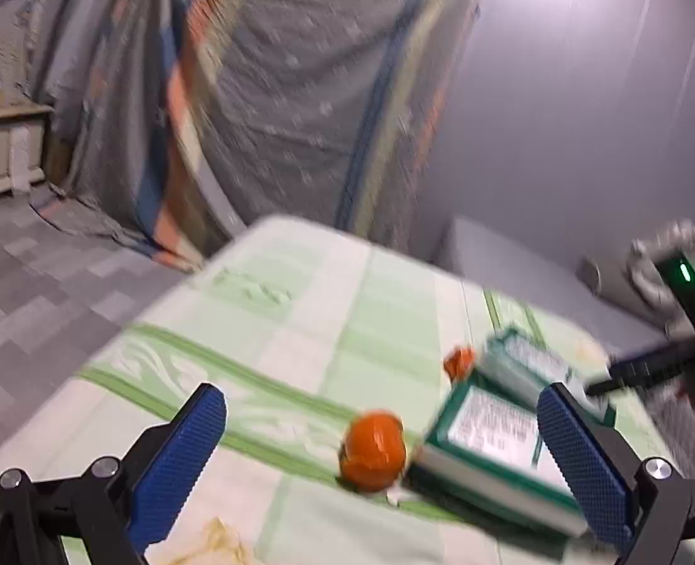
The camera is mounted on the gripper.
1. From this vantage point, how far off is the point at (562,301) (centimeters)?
around 132.1 cm
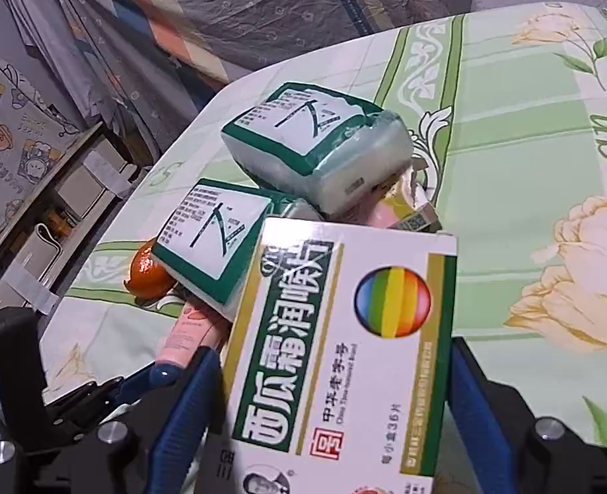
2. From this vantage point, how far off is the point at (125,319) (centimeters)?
around 38.5 cm
